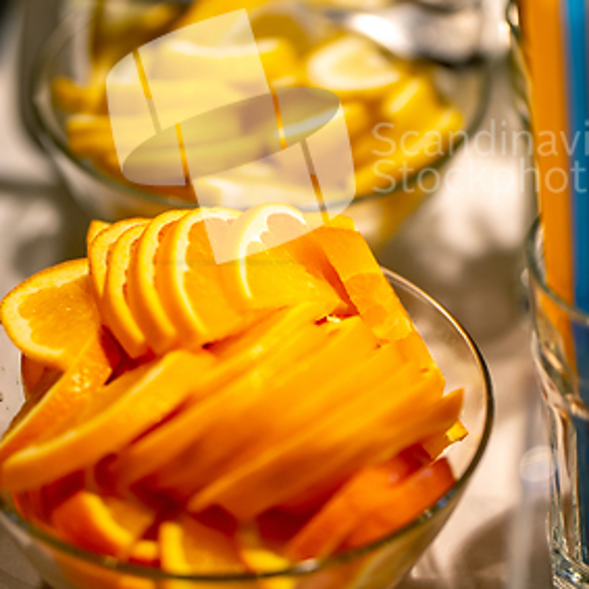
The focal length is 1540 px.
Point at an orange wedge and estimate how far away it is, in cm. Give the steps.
Location: (215, 402)
Edges: (119, 485), (323, 311)
Size in the image = sqrt((323 - 119)^2 + (485 - 311)^2) = 268 px
Physical size: about 7.5 cm
Distance = focal length * physical size / size in the image = 1540 * 7.5 / 268 = 43.1 cm
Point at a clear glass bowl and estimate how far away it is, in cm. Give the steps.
Location: (152, 202)
Edges: (36, 127), (461, 148)
Size in the image = sqrt((461 - 36)^2 + (148 - 127)^2) = 426 px
Physical size: about 16.2 cm
Distance = focal length * physical size / size in the image = 1540 * 16.2 / 426 = 58.6 cm
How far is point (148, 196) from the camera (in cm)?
56.2
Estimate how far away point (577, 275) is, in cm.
42.5
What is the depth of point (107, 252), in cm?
47.5
